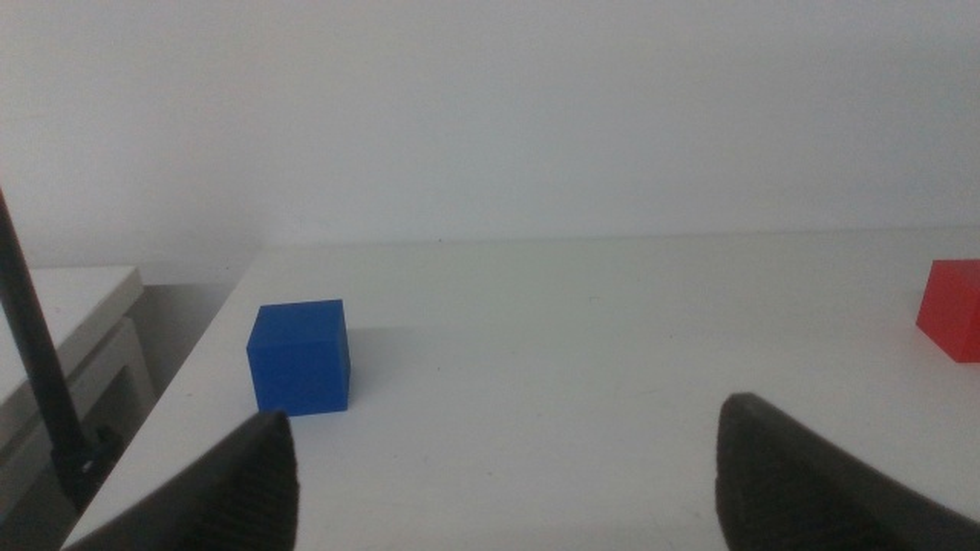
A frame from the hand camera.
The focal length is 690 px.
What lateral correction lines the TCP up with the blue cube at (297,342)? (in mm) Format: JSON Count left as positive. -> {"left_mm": 114}
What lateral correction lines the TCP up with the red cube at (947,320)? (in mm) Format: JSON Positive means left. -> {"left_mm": -298}
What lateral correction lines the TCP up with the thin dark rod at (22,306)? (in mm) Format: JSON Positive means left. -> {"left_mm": 275}
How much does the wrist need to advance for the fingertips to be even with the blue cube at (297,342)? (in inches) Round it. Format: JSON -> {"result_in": 10}
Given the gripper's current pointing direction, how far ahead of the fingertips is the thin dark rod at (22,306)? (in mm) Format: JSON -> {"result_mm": 272}
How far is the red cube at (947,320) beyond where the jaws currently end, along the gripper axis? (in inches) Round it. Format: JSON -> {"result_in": 12}
